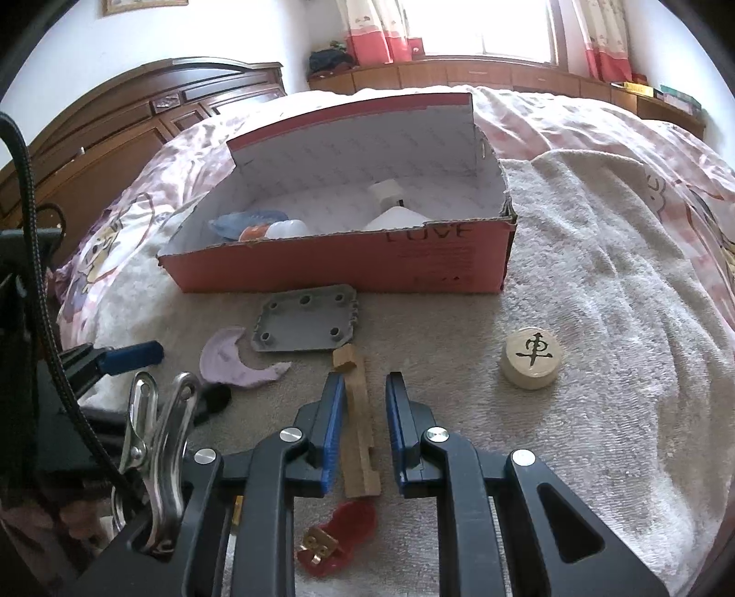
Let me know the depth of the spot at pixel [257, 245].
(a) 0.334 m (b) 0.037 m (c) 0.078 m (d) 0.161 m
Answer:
(d) 0.161 m
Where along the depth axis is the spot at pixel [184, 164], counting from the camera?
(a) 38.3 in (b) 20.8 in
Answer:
(b) 20.8 in
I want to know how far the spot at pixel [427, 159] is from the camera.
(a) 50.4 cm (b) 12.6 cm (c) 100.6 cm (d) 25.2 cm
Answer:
(d) 25.2 cm
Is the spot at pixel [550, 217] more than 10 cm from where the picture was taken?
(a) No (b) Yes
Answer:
(b) Yes
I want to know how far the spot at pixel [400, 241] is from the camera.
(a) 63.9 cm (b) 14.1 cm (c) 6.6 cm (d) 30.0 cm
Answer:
(b) 14.1 cm
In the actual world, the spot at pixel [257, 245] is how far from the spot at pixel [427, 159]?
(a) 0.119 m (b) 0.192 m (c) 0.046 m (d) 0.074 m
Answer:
(b) 0.192 m
